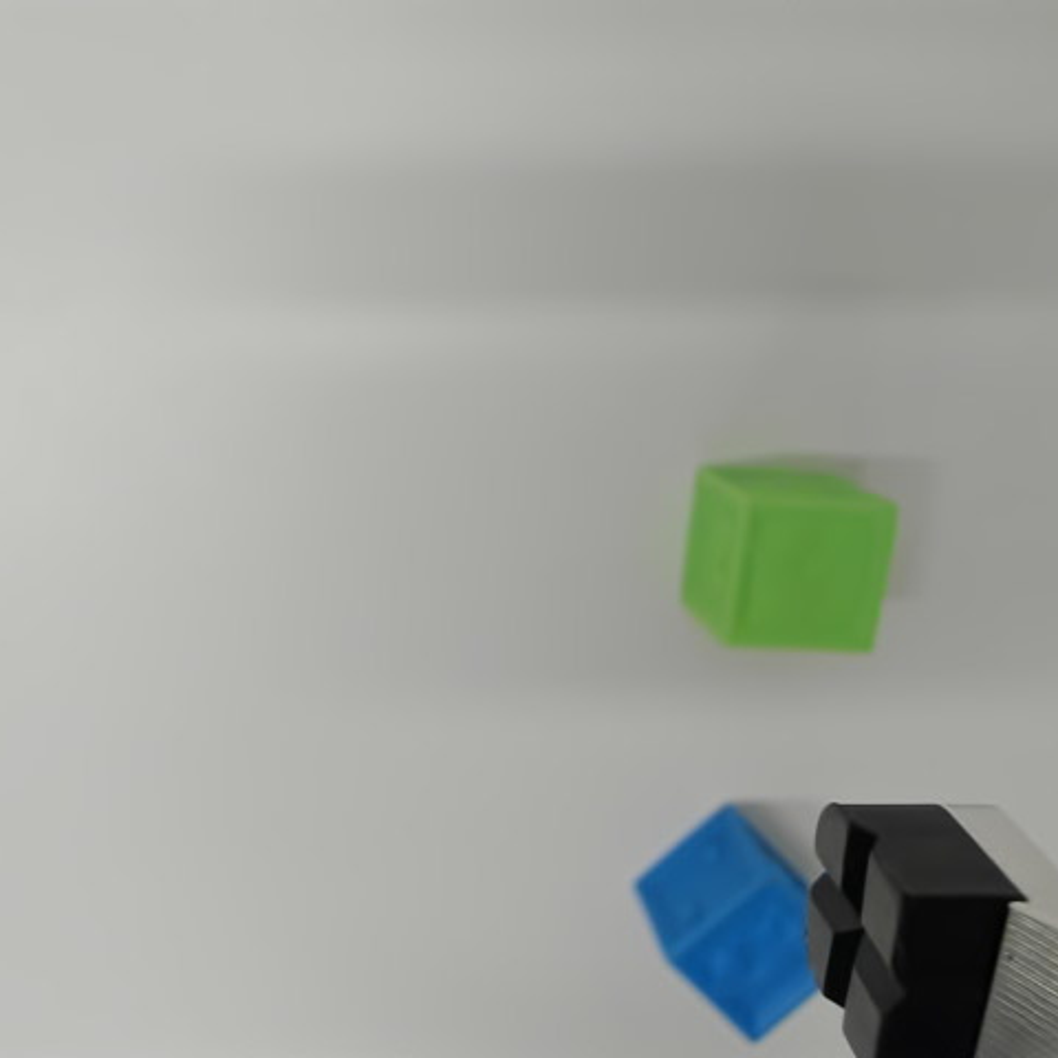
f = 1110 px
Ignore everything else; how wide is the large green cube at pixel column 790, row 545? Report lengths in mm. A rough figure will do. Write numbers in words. seventy millimetres
